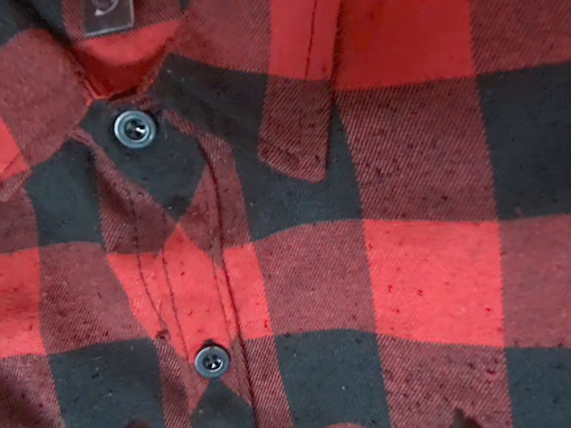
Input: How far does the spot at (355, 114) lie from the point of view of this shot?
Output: 14.0cm
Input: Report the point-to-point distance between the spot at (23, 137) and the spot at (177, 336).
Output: 8.2cm
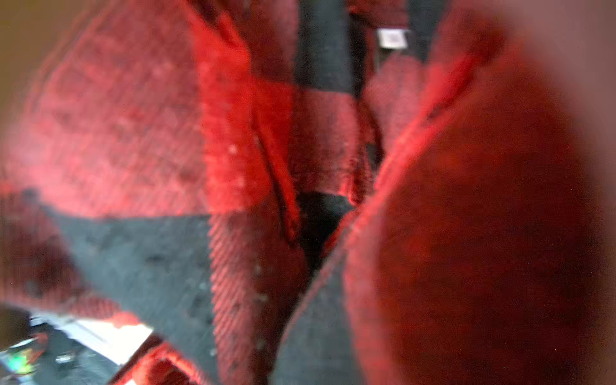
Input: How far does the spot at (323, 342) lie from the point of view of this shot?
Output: 5.8cm
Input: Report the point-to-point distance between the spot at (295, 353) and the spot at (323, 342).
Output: 1.1cm
